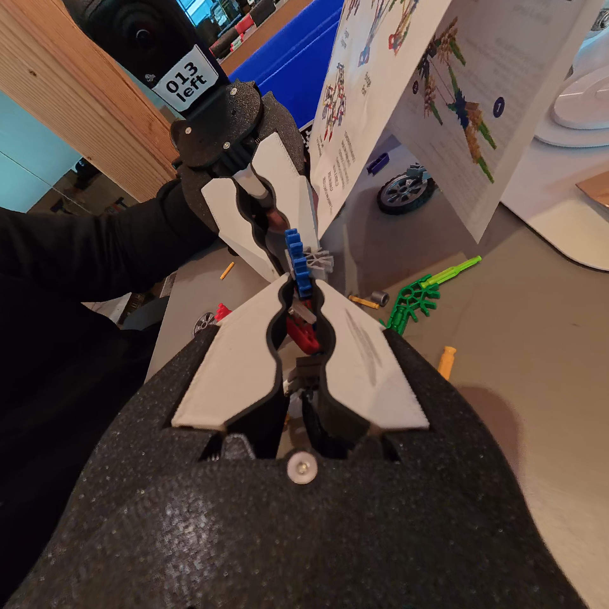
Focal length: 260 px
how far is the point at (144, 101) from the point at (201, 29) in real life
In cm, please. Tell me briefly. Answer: Measured point to point, the point at (201, 29) and the point at (144, 101) are 401 cm apart.
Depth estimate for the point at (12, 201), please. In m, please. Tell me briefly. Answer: Seen from the camera, the point at (12, 201) lies at a depth of 1.64 m.
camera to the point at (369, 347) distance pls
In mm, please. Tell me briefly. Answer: The distance between the lens and the point at (369, 347) is 86 mm.
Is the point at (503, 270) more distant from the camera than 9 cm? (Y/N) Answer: Y.
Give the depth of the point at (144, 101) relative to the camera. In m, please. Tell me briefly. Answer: Relative to the camera, the point at (144, 101) sits at a depth of 0.67 m.
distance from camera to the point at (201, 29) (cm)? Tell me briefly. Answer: The distance between the lens and the point at (201, 29) is 324 cm.
